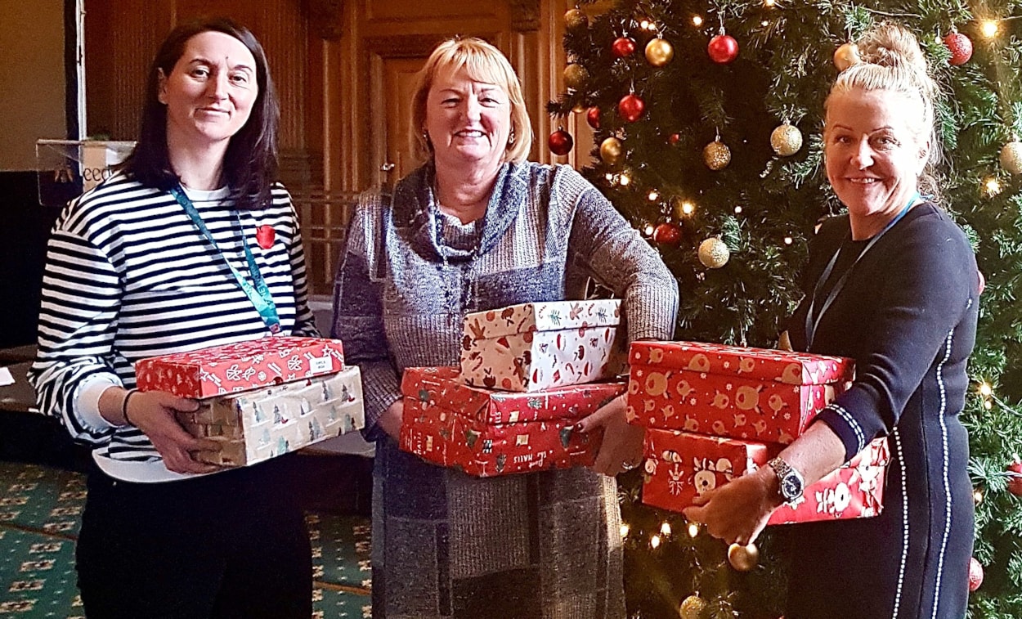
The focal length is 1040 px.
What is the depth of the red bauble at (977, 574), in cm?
203.7
